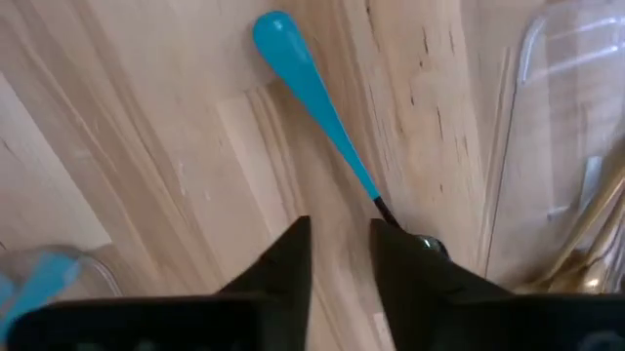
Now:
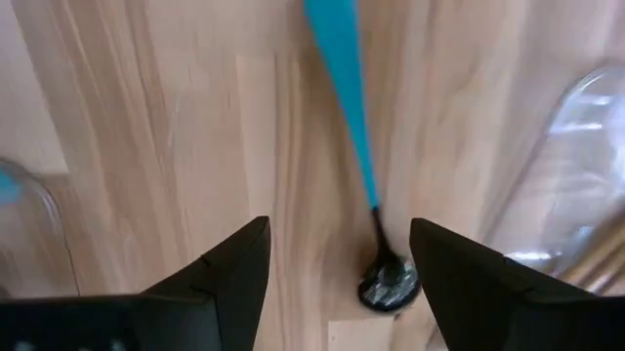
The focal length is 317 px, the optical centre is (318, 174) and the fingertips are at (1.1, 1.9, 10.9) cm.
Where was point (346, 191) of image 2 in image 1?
[347, 192]
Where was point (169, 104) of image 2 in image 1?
[174, 162]
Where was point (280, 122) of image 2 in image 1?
[270, 148]
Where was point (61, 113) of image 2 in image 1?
[92, 195]
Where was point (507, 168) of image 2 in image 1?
[494, 128]
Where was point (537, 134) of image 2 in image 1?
[510, 87]
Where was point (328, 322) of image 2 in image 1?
[373, 315]
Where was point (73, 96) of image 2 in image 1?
[97, 177]
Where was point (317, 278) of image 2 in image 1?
[349, 275]
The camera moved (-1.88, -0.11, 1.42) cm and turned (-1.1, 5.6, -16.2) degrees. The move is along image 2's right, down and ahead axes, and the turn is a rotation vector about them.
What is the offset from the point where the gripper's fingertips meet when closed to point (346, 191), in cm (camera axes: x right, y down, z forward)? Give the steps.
Match in image 1: (347, 192)
Lens distortion: small
With the camera's turn undone = (347, 192) rotated by (1.1, -5.6, 16.2) degrees = (311, 189)
Disparity in x = 311 - 346 = -35 px
Pixels from centre = 311 - 318 = -7 px
Depth = (focal length · move right - pixels from centre · move ahead) / disparity = (317 · (-1.88) - (-7) · 1.42) / (-35) = (-595.96 - (-9.94)) / (-35) = -586.02 / (-35) = 16.7 cm
Right of the camera = (x - centre x) · depth / focal length = (346 - 318) · 16.7 / 317 = 1.5 cm
Down from the camera = (y - centre y) · depth / focal length = (191 - 174) · 16.7 / 317 = 0.9 cm
From the fingertips = (right, down, depth) - fingertips = (1.5, 0.9, 16.7) - (1.1, 1.9, 10.9) = (0.4, -1.0, 5.8) cm
Between the fingers? no
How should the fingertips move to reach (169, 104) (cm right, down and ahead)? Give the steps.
Match in image 1: (174, 162)
Lens distortion: small
With the camera's turn undone = (174, 162) rotated by (1.1, -5.6, 16.2) degrees = (145, 109)
Disparity in x = 145 - 169 = -24 px
Pixels from centre = 145 - 318 = -173 px
Depth = (focal length · move right - pixels from centre · move ahead) / disparity = (317 · (-1.88) - (-173) · 1.42) / (-24) = (-595.96 - (-245.66)) / (-24) = -350.3 / (-24) = 14.6 cm
Right of the camera ≈ -7.0 cm
Down from the camera ≈ -3.3 cm
From the fingertips = (right, down, depth) - fingertips = (-7.0, -3.3, 14.6) - (1.1, 1.9, 10.9) = (-8.1, -5.2, 3.7) cm
Between the fingers? no
